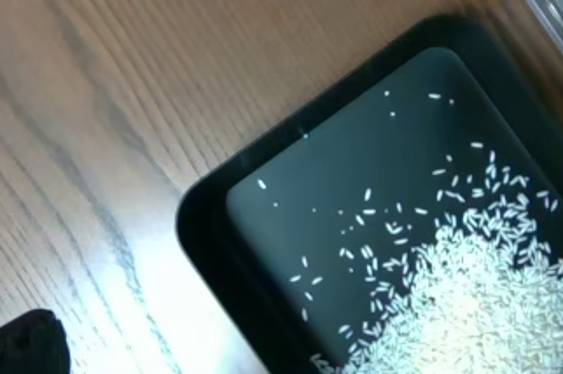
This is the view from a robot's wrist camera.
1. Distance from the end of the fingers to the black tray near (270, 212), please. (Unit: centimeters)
Estimated at 23.1 cm.
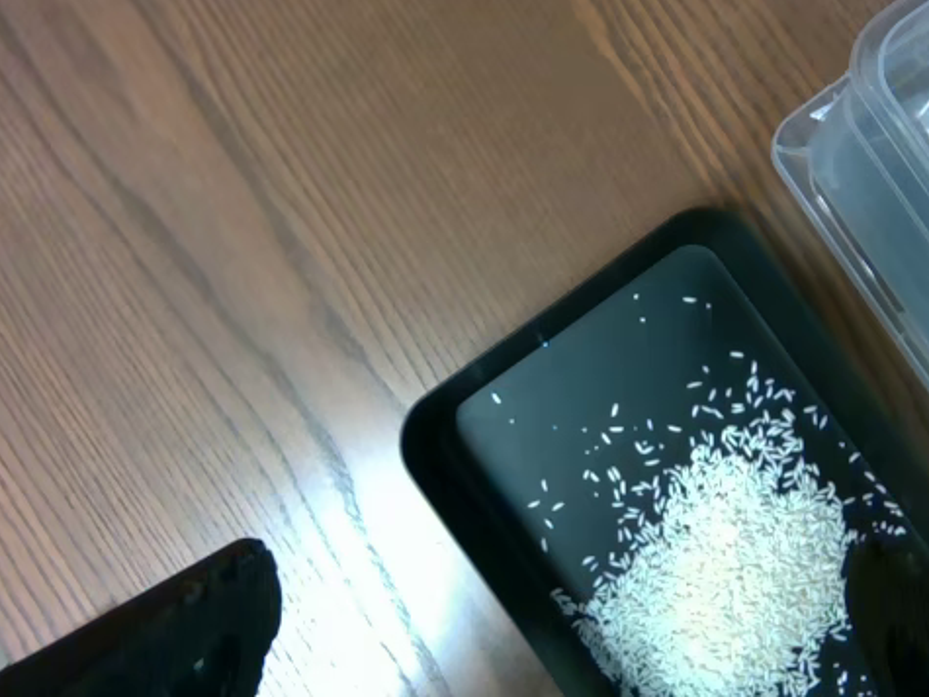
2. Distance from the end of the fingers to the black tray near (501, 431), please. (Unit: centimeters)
Estimated at 23.1 cm.
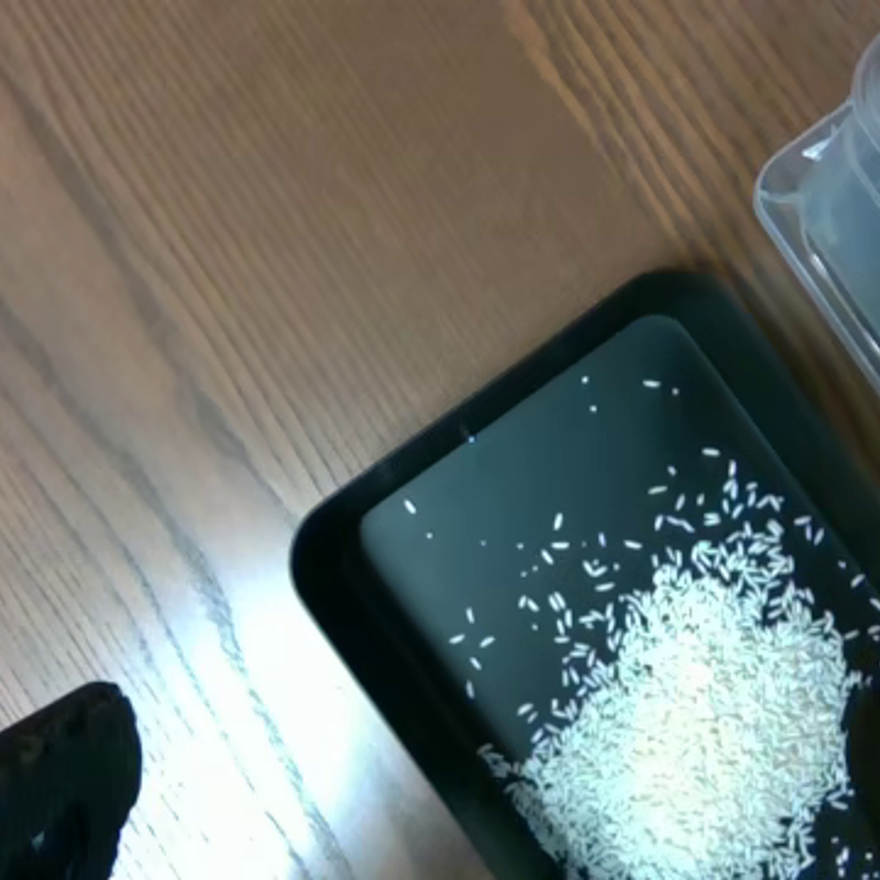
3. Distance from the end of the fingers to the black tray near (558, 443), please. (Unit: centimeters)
Estimated at 23.1 cm.
